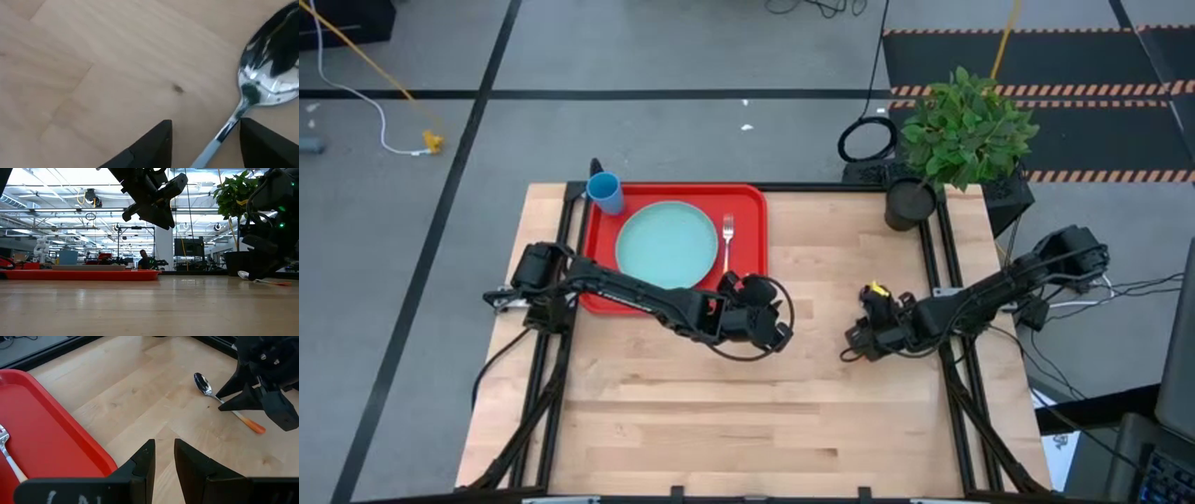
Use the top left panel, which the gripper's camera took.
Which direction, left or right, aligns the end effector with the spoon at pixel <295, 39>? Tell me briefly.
For alignment with the spoon at pixel <295, 39>, the direction of travel is right.

